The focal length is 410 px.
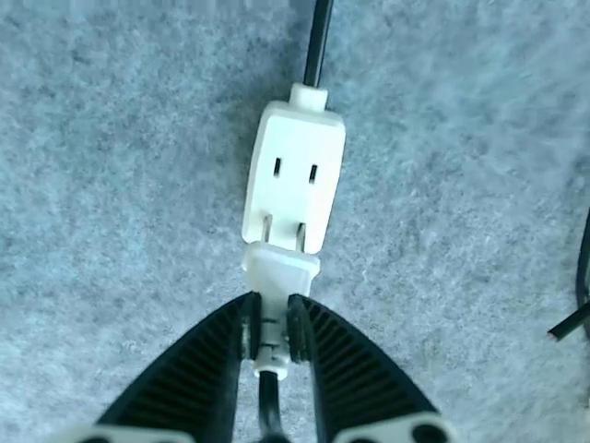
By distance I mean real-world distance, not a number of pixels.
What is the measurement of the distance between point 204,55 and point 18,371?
162 mm

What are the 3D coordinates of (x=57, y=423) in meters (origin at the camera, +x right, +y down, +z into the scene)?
(-0.120, 0.097, 0.200)

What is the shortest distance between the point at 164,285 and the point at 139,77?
0.079m

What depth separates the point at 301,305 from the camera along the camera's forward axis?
0.398 feet

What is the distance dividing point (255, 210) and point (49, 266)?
0.291 feet

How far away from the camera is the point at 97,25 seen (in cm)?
12.6

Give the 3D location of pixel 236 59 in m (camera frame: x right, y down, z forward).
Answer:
(-0.022, -0.051, 0.131)

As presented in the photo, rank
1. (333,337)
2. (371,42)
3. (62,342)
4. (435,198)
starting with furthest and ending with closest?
(62,342) > (435,198) > (371,42) > (333,337)

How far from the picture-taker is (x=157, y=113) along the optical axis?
13.8cm

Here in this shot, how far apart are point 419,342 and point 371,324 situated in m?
0.024

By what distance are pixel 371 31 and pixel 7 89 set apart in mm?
117

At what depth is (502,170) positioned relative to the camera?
148mm

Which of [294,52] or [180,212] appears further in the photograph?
[180,212]

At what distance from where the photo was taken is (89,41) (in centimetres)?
12.8

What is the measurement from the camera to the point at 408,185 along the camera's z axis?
15.0 centimetres

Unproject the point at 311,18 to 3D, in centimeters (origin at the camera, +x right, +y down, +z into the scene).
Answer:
(0.2, -6.1, 12.6)

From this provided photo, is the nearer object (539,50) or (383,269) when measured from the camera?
(539,50)

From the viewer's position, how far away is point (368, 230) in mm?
157

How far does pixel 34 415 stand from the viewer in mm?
198

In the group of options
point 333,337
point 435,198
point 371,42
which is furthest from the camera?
point 435,198

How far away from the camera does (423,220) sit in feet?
0.511

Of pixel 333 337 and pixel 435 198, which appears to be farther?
pixel 435 198

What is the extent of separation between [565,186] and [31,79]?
185mm
